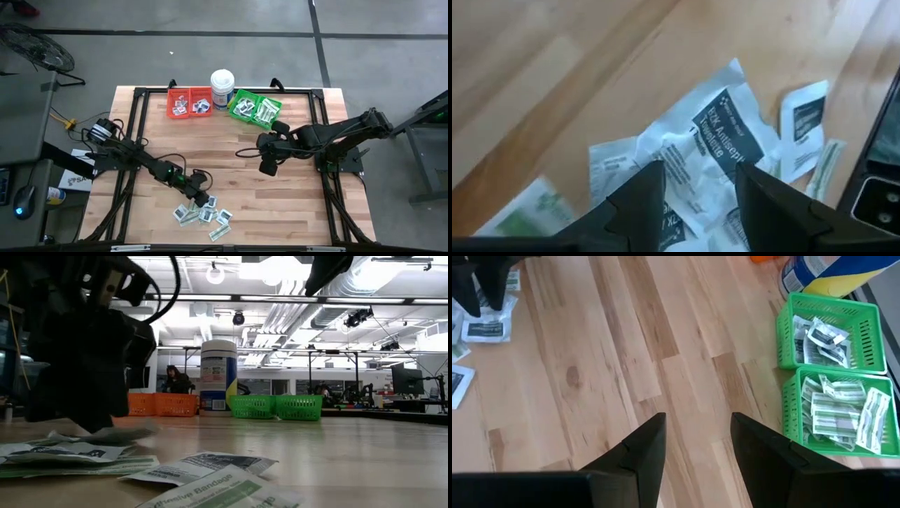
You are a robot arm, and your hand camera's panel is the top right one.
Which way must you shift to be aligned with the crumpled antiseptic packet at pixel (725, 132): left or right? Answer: right
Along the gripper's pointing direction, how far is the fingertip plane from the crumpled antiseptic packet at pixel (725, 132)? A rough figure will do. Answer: Approx. 1in.
